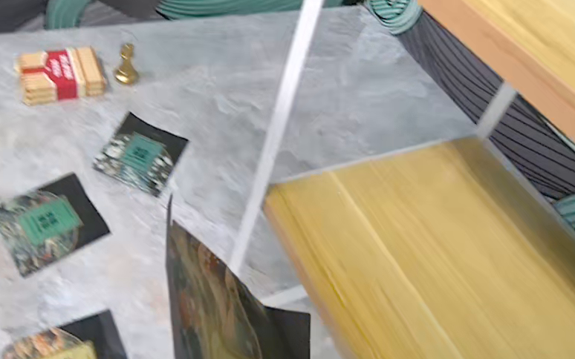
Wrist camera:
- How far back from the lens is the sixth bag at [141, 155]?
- 20.4 in
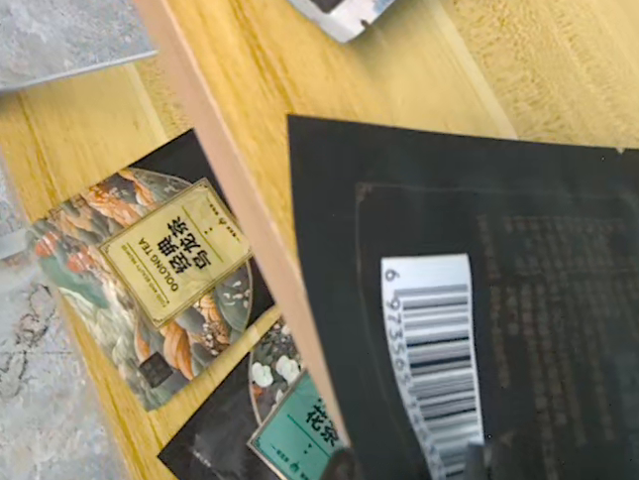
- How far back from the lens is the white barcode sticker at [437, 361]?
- 4.1 in
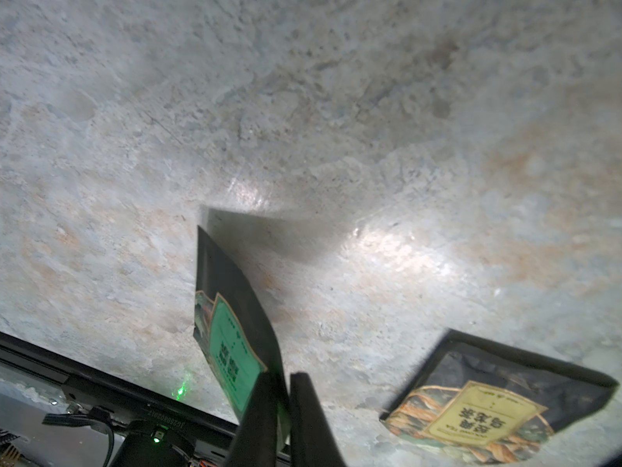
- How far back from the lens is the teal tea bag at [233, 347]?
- 4.0 in
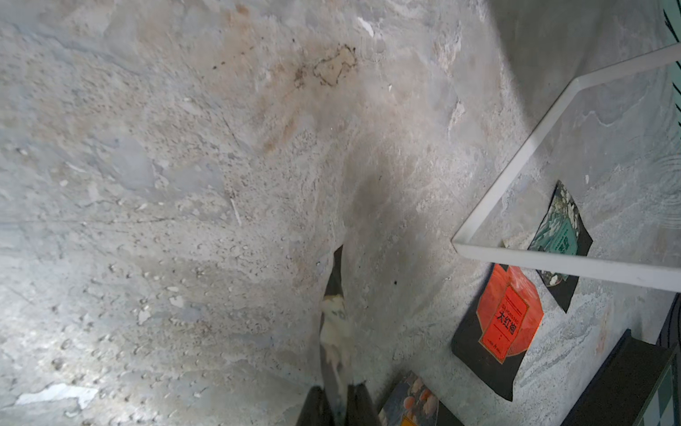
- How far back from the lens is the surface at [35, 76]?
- 4.0 in
